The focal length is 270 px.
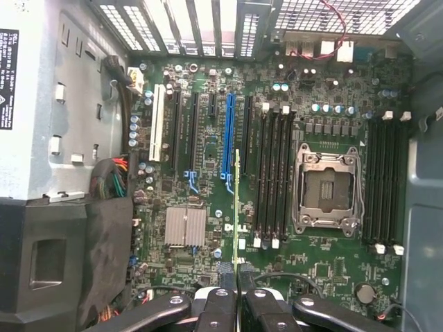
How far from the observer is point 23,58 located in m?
0.17

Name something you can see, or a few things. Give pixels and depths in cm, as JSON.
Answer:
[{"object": "motherboard", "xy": [326, 271], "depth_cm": 30.9}]

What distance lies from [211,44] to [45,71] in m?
0.16

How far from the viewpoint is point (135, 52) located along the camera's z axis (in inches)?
12.37

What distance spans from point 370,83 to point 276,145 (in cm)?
13.2

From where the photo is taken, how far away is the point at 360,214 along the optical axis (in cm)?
30.7

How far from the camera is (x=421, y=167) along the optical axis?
29.6cm

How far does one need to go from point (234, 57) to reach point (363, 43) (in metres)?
0.14

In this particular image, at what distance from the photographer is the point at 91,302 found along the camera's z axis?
0.22 metres

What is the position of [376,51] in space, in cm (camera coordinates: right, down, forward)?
(17.5, -13.0, 30.7)

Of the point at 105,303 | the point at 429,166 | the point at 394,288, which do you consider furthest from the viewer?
the point at 394,288

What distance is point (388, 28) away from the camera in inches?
10.52

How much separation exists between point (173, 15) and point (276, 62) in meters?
0.13

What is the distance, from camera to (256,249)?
0.31 metres

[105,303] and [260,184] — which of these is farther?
[260,184]

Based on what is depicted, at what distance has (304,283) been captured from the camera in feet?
1.01

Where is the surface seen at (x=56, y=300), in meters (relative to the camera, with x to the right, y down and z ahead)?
(-0.114, 0.092, 0.185)

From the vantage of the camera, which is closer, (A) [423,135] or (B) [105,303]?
(B) [105,303]
